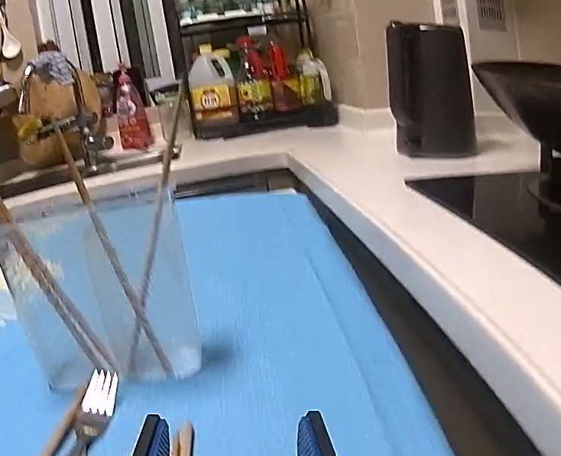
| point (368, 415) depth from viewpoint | 29.5cm |
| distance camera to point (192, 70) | 132.5cm |
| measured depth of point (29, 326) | 34.0cm |
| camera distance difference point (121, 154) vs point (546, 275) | 104.3cm |
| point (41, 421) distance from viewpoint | 31.4cm |
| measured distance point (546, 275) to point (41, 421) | 43.7cm |
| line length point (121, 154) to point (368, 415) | 128.6cm |
